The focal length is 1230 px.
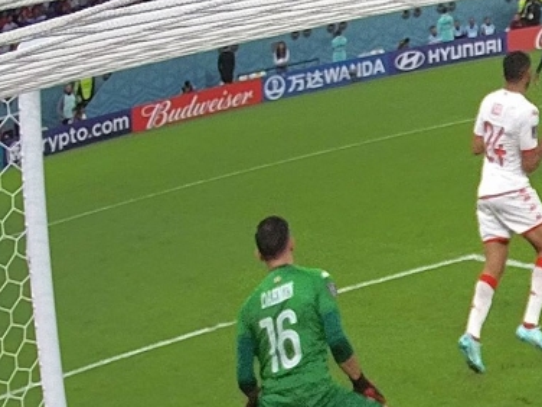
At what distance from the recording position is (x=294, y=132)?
20012mm

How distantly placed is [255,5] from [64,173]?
13335 mm

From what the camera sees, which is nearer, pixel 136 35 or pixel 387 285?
pixel 136 35

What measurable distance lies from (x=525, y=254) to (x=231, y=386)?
3.36 meters

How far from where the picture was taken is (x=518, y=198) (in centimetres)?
769

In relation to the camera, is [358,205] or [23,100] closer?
[23,100]

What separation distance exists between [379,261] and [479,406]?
402cm

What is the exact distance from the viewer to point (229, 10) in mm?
7493

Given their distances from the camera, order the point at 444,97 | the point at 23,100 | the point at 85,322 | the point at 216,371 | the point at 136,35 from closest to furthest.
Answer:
the point at 23,100
the point at 136,35
the point at 216,371
the point at 85,322
the point at 444,97

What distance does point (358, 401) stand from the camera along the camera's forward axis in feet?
17.8

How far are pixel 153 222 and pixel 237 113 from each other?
29.0ft

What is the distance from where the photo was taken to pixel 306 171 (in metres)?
16.5

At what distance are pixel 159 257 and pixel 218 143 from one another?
7276 millimetres

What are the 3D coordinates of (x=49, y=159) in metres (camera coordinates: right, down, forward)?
(-3.80, -0.76, 22.13)

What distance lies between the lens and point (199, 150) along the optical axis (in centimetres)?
1997

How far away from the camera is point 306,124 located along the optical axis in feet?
67.7

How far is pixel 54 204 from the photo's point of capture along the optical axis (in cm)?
1775

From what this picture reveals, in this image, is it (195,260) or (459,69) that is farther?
(459,69)

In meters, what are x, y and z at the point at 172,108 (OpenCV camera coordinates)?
(-1.83, -1.77, 23.68)

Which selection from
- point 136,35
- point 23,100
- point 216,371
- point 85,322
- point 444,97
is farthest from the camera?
point 444,97

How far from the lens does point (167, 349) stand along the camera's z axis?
974 cm

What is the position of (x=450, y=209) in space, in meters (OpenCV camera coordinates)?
(1.88, 0.07, 12.87)

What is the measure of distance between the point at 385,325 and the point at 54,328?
3831 millimetres
